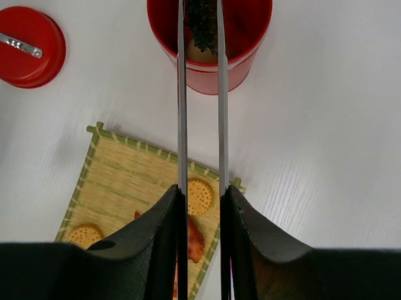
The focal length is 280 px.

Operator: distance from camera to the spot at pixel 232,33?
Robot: 0.360 meters
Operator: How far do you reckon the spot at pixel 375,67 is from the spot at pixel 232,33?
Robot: 0.200 meters
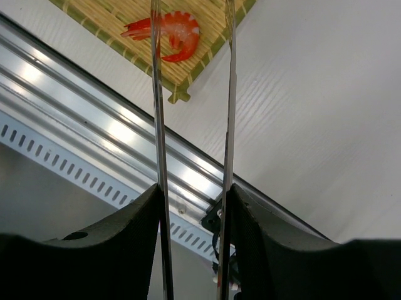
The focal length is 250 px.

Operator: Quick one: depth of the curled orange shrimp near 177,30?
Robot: 0.237 meters
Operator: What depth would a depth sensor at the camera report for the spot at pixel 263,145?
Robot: 0.300 meters
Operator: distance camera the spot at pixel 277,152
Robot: 0.302 meters
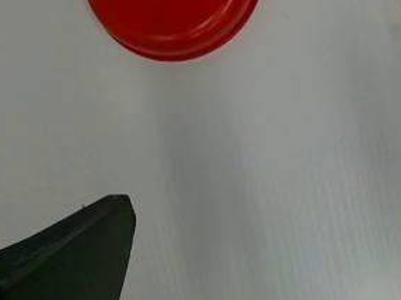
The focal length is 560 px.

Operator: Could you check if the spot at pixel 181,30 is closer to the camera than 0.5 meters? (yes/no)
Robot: yes
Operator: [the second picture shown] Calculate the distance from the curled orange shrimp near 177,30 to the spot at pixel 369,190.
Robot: 0.310 meters
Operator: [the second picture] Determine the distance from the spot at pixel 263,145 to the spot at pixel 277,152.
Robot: 0.020 meters
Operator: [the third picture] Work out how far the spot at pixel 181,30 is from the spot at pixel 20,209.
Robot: 0.152 meters
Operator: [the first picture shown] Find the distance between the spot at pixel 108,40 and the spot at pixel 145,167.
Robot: 0.185 meters
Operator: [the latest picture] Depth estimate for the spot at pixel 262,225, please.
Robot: 0.326 meters
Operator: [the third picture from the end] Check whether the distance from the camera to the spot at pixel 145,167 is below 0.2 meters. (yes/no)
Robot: no
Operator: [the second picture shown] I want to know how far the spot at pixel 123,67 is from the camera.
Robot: 0.268 meters
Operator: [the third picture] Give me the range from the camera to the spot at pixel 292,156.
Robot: 0.323 meters
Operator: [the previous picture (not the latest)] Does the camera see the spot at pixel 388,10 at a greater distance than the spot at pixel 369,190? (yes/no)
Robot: no
